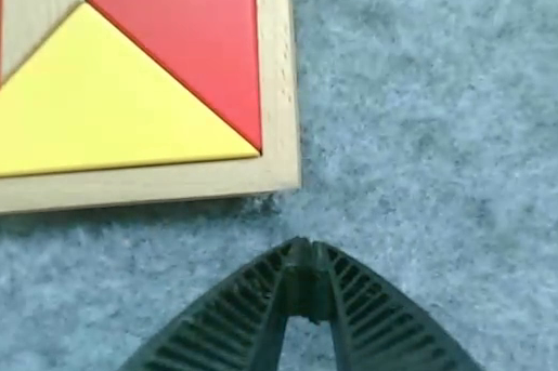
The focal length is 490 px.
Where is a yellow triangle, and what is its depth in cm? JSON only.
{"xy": [90, 103], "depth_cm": 13.4}
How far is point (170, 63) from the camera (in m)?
0.14
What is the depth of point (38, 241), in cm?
13.9
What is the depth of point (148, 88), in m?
0.13
